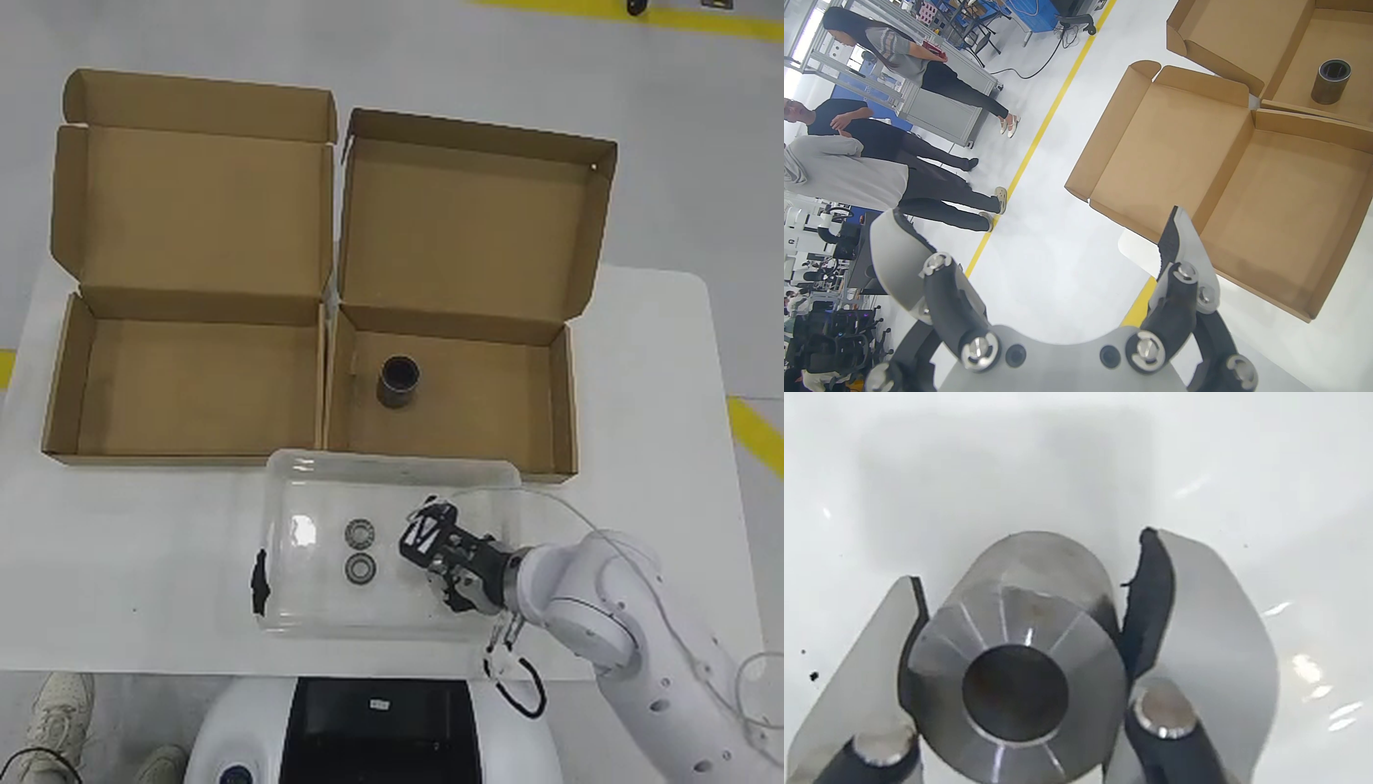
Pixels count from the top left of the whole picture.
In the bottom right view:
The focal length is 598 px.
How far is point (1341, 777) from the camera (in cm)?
14.3
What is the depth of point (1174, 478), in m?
0.132
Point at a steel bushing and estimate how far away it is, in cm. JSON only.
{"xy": [1022, 690], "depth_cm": 10.0}
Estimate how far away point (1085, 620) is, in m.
0.096
